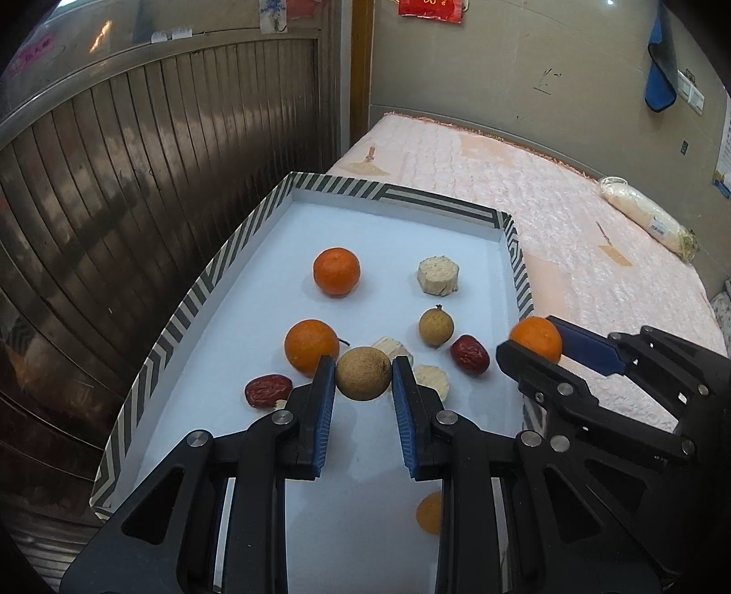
In this picture, how far from the camera is the spot at pixel (317, 72)?
A. 9.8 cm B. 16.1 cm C. 43.4 cm D. 26.4 cm
Answer: C.
Checking: how far is the spot at pixel (241, 145) from my camera right now?
A. 52.1 cm B. 33.8 cm C. 22.0 cm
Answer: B.
Need depth of the spot at pixel (142, 426) from the camera.
A. 22.3 cm B. 11.9 cm C. 6.3 cm
Answer: B.
What distance is the spot at pixel (494, 97) from the camera at?
A. 53.5 cm B. 28.0 cm C. 14.7 cm D. 102.3 cm
Answer: A.
Can you estimate how far the spot at pixel (241, 145) is from the spot at pixel (142, 426)?
A. 11.4 cm B. 37.4 cm C. 20.6 cm D. 67.7 cm
Answer: B.
Is the spot at pixel (127, 363) further back in the scene than the spot at pixel (548, 329)?
A. Yes B. No
Answer: A.
Let me know the depth of the spot at pixel (430, 232).
A. 10.7 cm B. 25.7 cm C. 39.9 cm D. 16.6 cm
Answer: B.
The spot at pixel (548, 329) from the spot at pixel (127, 363), distance?
A. 79.7 cm B. 38.0 cm
Answer: B.
